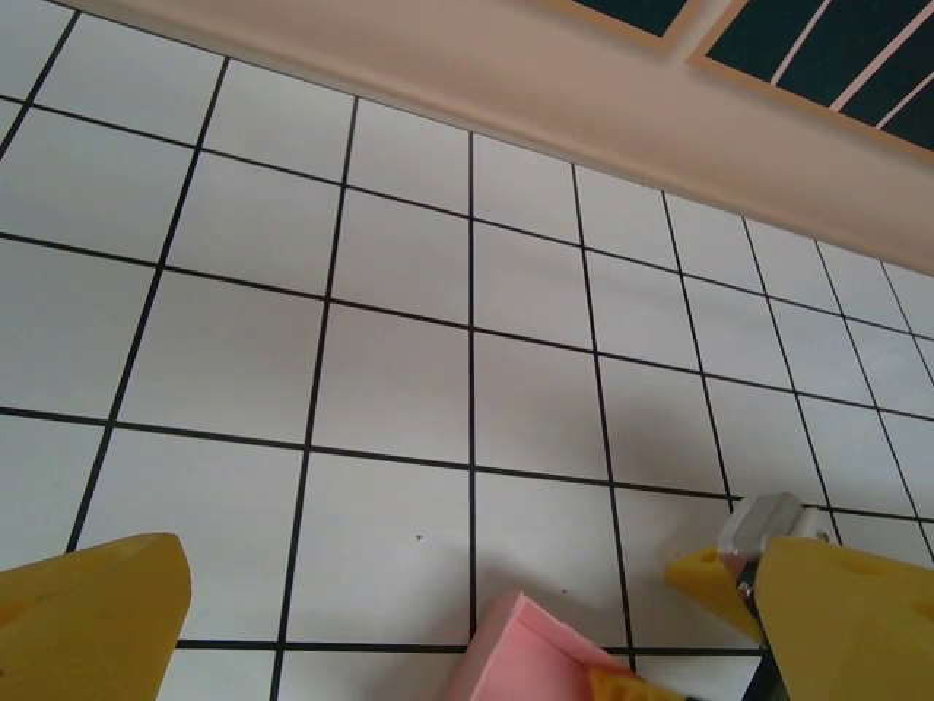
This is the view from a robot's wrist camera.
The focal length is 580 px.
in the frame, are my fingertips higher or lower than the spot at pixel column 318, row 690 Higher.
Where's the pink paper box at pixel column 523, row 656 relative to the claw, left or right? Right.
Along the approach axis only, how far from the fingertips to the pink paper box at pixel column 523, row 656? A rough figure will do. About 14 cm.
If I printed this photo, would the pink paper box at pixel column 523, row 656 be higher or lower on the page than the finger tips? Lower.
